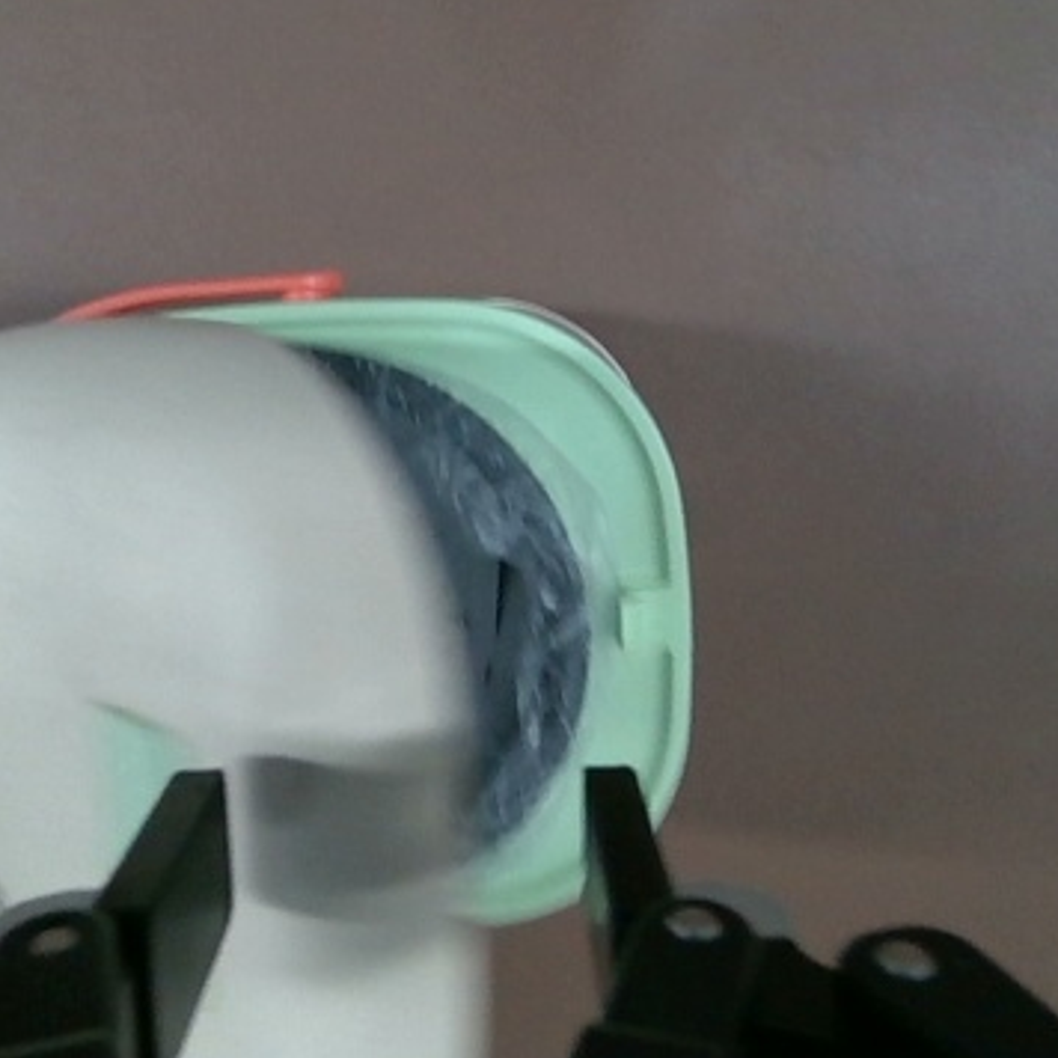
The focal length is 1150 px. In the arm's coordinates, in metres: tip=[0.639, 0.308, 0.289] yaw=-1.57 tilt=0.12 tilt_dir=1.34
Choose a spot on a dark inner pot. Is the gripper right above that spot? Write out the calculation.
Dark inner pot: at (518, 607)
Spot straight below the gripper: (429, 753)
Error right in the picture ≈ 0.004 m
Error up in the picture ≈ -0.006 m, after correcting for the viewing angle (in raw pixels, the point is above the landing spot)
Picture right, in the arm's axes = (cos(yaw), sin(yaw)) = (cos(-1.57), sin(-1.57)) = (0.001, -1.000)
Picture up, in the arm's axes = (-sin(yaw), cos(yaw)) = (1.000, 0.001)
Move = error right × picture right + error up × picture up = 0.004 × (0.001, -1.000) + (-0.006) × (1.000, 0.001) = (-0.006, -0.004) m
Goal = tip + move = (0.639, 0.308) + (-0.006, -0.004) = (0.633, 0.304) m
Distance to move = √((-0.006)² + (-0.004)²) = 0.007 m
Lined up (within 0.02 m)? 0.007 < 0.02, so yes
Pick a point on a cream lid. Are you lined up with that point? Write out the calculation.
Cream lid: at (150, 545)
Spot straight below the gripper: (429, 753)
Error right in the picture ≈ -0.039 m
Error up in the picture ≈ 0.032 m
Picture right, in the arm's axes = (cos(yaw), sin(yaw)) = (cos(-1.57), sin(-1.57)) = (0.001, -1.000)
Picture up, in the arm's axes = (-sin(yaw), cos(yaw)) = (1.000, 0.001)
Move = error right × picture right + error up × picture up = -0.039 × (0.001, -1.000) + 0.032 × (1.000, 0.001) = (0.032, 0.039) m
Goal = tip + move = (0.639, 0.308) + (0.032, 0.039) = (0.671, 0.347) m
Distance to move = √(0.032² + 0.039²) = 0.050 m
Lined up (within 0.02 m)? 0.050 ≥ 0.02, so no
